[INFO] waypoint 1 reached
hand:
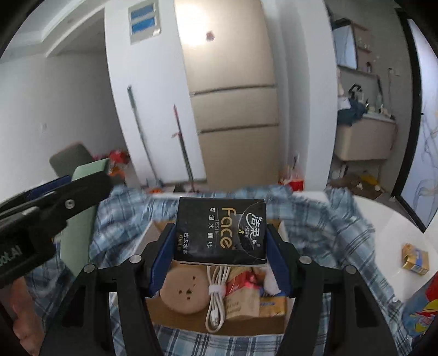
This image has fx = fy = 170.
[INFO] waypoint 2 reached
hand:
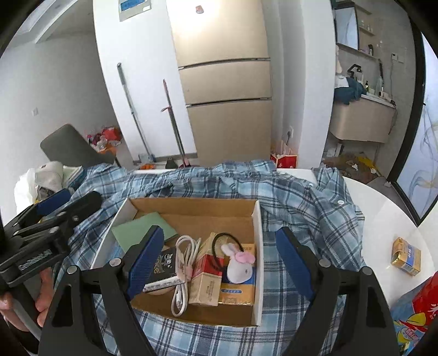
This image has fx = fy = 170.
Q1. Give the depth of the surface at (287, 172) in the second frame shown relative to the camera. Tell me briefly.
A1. 14 inches.

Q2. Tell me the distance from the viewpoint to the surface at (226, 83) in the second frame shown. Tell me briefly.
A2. The camera is 33 inches from the surface at (226, 83) in the second frame shown.

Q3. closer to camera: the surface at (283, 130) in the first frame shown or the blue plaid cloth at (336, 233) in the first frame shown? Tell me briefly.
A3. Going with the blue plaid cloth at (336, 233) in the first frame shown.

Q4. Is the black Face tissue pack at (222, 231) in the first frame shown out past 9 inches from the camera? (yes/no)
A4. no

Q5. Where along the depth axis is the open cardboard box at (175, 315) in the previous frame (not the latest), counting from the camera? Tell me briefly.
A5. Around 7 inches.

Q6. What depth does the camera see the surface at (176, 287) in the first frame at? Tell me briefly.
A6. Depth: 8 inches.

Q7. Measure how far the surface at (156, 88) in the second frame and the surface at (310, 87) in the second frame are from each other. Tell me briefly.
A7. About 50 inches, straight-line.

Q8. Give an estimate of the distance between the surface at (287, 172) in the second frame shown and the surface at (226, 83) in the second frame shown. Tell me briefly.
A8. Around 29 inches.

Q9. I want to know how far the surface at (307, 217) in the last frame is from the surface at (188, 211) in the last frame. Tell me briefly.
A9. About 8 inches.

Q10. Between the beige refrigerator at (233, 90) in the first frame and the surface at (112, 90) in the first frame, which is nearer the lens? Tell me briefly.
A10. The beige refrigerator at (233, 90) in the first frame is closer.

